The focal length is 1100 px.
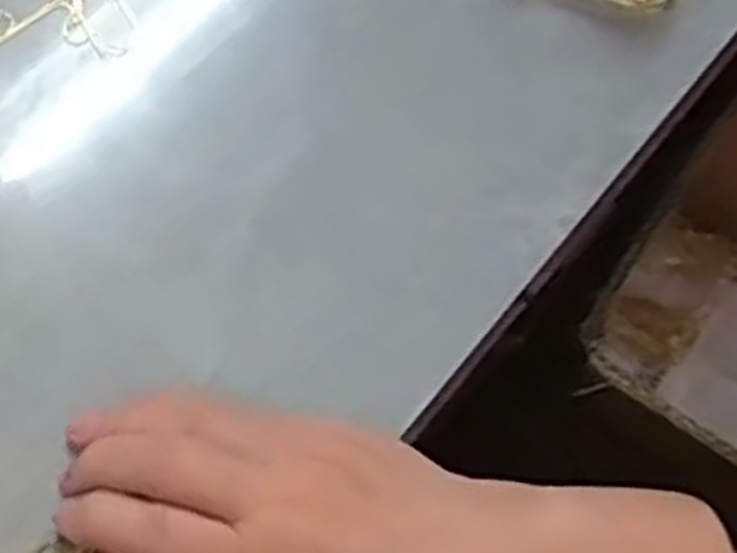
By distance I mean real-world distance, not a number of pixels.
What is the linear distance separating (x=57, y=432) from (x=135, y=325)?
50mm

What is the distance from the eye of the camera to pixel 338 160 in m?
0.45

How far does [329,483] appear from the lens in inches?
14.04

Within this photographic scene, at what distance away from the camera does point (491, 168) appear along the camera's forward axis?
46.4 centimetres

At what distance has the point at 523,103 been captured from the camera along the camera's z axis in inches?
18.77

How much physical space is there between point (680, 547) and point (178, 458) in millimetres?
159

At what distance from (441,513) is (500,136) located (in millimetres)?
173

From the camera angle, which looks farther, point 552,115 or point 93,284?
point 552,115

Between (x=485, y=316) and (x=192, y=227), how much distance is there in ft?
0.38

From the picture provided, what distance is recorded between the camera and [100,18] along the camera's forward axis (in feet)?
1.49

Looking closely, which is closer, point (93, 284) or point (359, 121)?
point (93, 284)

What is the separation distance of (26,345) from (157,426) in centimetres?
6.9

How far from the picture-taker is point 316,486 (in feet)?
1.16

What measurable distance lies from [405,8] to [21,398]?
0.23 meters

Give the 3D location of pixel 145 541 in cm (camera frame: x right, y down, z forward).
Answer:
(-6.9, 8.2, 33.7)

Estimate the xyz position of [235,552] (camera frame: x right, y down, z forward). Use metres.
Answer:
(-0.042, 0.085, 0.340)

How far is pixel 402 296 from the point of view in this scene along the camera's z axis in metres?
0.43

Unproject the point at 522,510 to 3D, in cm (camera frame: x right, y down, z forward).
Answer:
(4.6, 7.4, 36.9)

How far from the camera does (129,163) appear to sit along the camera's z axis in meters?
0.43

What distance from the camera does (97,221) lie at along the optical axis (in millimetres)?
415
